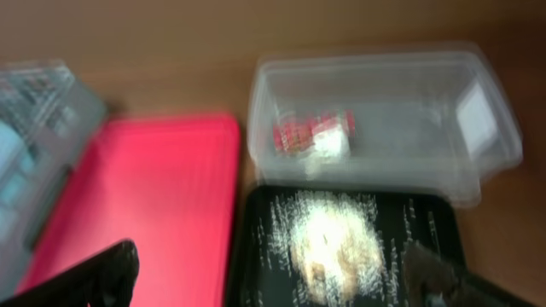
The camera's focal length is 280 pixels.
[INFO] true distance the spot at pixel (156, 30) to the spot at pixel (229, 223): 44.3 cm
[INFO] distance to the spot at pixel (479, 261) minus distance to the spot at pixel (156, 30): -24.4 cm
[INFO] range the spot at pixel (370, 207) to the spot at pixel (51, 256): 48.5 cm
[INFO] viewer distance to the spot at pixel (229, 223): 40.2 cm
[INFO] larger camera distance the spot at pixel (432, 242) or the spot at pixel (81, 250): the spot at pixel (81, 250)
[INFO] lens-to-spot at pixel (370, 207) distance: 39.1 cm
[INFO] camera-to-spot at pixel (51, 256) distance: 41.9 cm
